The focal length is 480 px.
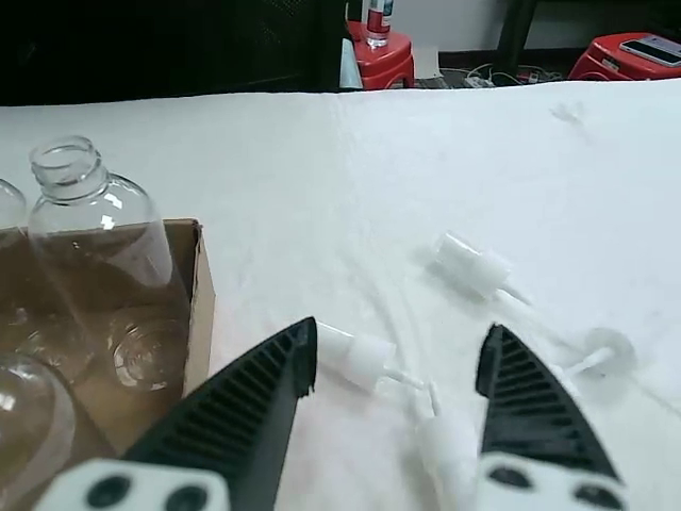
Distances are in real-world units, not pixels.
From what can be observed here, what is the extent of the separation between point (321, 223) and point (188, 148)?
0.124 metres

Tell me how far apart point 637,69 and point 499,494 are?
4.599 feet

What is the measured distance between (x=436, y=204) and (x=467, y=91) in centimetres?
15.9

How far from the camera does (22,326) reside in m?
0.227

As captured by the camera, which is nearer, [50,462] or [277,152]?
[50,462]

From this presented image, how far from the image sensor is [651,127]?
385 mm

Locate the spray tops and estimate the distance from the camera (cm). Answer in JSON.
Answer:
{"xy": [356, 357], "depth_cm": 20.5}

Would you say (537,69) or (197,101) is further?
(537,69)

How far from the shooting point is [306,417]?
205mm

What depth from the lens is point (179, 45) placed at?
508mm

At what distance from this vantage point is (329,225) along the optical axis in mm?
292

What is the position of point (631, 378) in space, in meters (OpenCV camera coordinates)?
(0.130, 0.056, 0.222)

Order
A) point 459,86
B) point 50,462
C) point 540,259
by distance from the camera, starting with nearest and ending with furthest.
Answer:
point 50,462, point 540,259, point 459,86

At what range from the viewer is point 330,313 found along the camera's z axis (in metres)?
0.245

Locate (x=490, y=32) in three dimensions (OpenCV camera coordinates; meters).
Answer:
(0.550, -0.878, 1.894)

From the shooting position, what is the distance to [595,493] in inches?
2.80

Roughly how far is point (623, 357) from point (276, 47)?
1.573ft

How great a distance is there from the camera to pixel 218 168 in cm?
32.8
